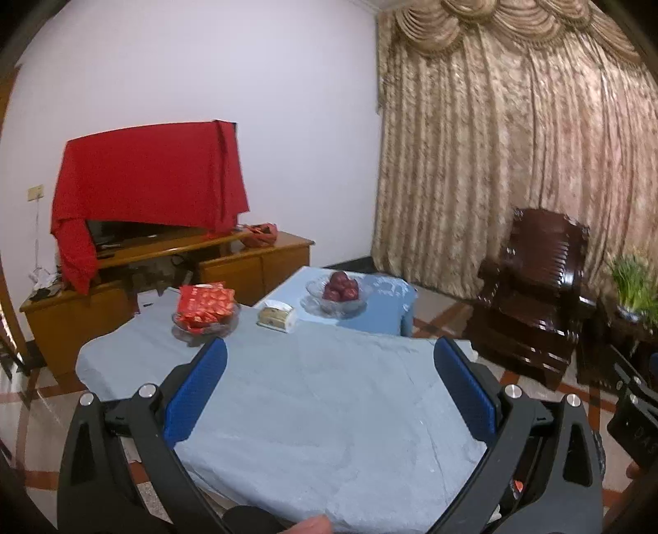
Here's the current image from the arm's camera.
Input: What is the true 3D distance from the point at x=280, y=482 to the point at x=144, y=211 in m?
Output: 1.421 m
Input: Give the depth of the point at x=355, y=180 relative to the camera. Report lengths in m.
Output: 2.573 m
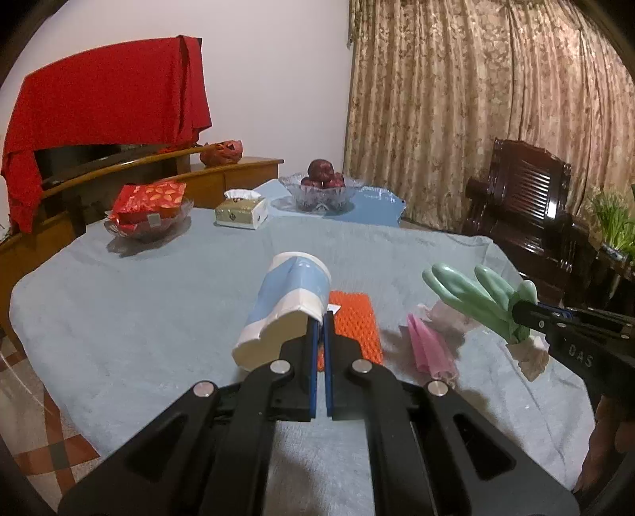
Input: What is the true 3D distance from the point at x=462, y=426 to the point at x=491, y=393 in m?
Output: 0.236 m
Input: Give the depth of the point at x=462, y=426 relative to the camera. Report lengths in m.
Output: 0.051 m
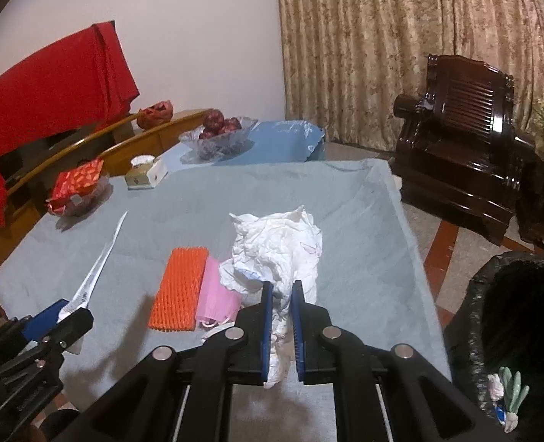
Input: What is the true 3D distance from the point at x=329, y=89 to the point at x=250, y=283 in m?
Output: 2.425 m
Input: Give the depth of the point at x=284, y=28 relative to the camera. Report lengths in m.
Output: 1.957 m
